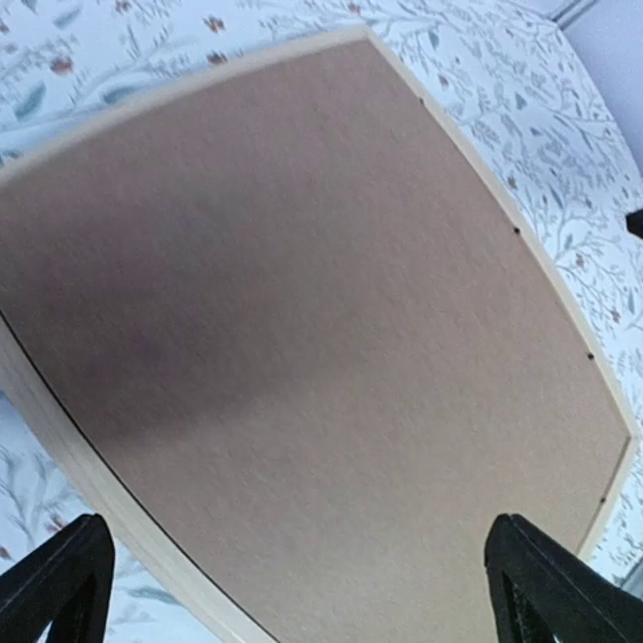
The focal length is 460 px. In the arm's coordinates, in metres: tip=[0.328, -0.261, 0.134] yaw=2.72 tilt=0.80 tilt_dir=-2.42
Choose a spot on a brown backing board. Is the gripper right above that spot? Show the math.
Brown backing board: at (366, 381)
Going straight down, the gripper lands at: (202, 489)
Offset right in the image: about 0.085 m
Offset up in the image: about 0.055 m
Image right, in the arm's axes = (cos(yaw), sin(yaw)) = (cos(2.72), sin(2.72)) = (-0.912, 0.409)
Image up, in the arm's axes = (-sin(yaw), cos(yaw)) = (-0.409, -0.912)
Move = offset right * image right + offset up * image up = 0.085 * (-0.912, 0.409) + 0.055 * (-0.409, -0.912) = (-0.100, -0.015) m
Goal = tip + move = (0.328, -0.261) + (-0.100, -0.015) = (0.228, -0.276) m
Length of the move = sqrt((-0.100)^2 + (-0.015)^2) = 0.101 m
Lined up (within 0.02 m)? 0.101 >= 0.02, so no
